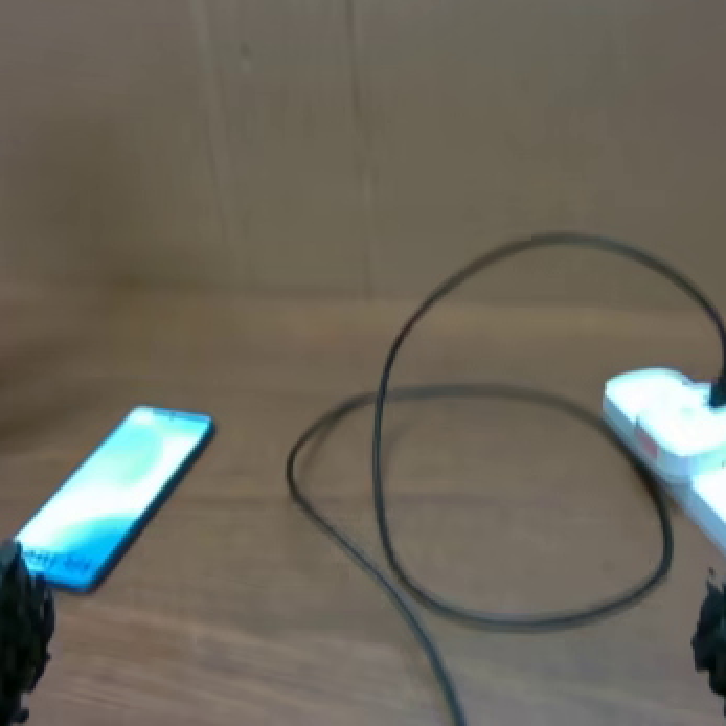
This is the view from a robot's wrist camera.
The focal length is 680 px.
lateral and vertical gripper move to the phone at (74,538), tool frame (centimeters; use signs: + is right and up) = (-20.5, -22.0)
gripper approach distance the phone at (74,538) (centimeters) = 26.9
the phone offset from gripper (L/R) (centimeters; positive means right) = -20.5
